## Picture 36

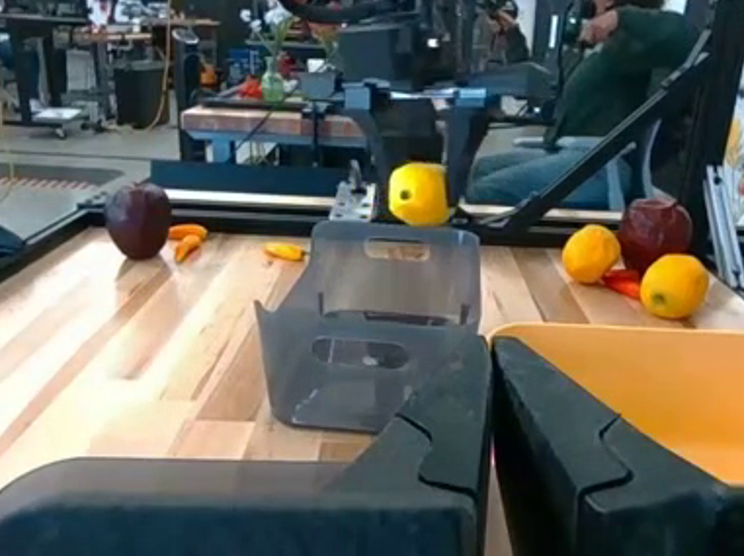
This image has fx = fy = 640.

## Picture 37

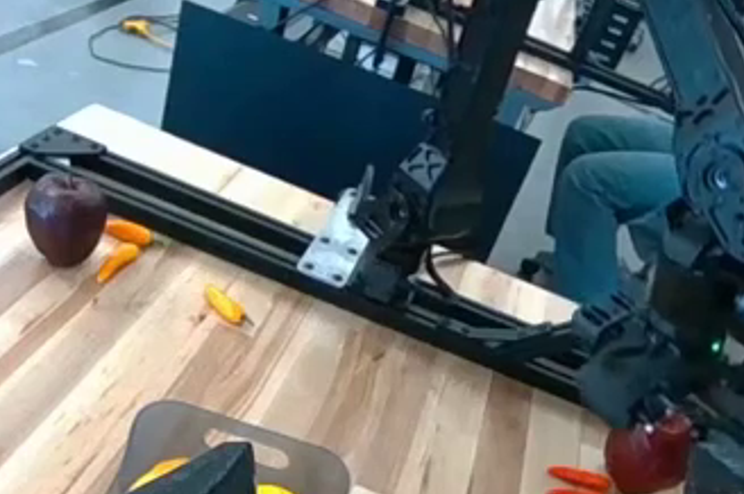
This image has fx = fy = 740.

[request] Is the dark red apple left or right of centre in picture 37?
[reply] left
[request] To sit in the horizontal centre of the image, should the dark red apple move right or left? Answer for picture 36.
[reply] left
